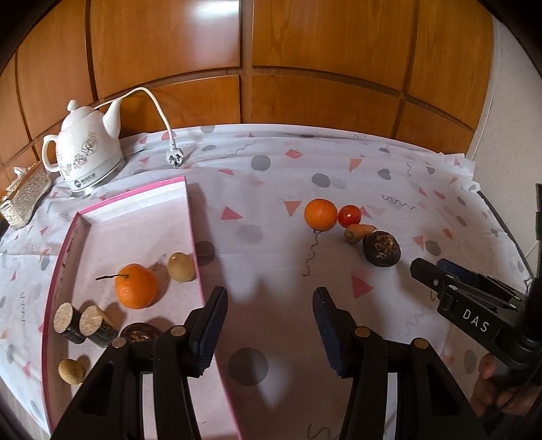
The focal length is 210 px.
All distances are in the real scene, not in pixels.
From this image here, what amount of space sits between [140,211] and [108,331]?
0.555ft

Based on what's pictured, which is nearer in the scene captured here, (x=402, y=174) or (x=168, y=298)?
(x=168, y=298)

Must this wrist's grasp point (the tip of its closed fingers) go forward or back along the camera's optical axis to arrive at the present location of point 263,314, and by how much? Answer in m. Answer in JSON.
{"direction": "forward", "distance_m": 0.035}

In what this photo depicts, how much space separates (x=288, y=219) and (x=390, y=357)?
0.20 metres

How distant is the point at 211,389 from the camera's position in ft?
0.39

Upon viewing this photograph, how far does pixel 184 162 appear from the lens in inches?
13.26

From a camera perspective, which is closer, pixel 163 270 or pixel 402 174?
pixel 163 270

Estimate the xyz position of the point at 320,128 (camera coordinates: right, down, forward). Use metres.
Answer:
(0.114, -0.238, 0.407)

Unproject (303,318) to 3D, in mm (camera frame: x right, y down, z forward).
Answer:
(29, 70, 165)

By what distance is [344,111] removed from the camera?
0.39 m

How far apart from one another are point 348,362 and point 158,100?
521 millimetres

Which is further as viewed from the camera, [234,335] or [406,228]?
[406,228]

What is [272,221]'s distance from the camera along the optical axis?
244 millimetres

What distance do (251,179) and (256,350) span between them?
9.07 inches

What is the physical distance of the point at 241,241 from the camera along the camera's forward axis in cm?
21.8

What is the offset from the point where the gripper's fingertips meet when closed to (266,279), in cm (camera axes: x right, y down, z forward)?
(-0.2, 0.5, 5.9)

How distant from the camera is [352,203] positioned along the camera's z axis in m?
0.28

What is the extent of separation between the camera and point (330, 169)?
1.064 feet

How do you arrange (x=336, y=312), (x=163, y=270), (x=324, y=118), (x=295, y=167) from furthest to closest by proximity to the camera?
1. (x=324, y=118)
2. (x=295, y=167)
3. (x=163, y=270)
4. (x=336, y=312)

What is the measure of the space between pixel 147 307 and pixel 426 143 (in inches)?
28.10

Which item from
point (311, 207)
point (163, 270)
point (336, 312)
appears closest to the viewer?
point (336, 312)

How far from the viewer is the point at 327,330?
0.278ft

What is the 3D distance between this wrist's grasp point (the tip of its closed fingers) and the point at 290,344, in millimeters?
57

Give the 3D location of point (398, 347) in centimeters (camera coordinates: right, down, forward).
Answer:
(5.5, 4.8, 6.6)

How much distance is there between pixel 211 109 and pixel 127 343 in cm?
45.4

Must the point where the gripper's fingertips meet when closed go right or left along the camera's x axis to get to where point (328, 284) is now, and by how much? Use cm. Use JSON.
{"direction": "right", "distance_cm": 5.7}

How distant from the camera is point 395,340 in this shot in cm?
14.7
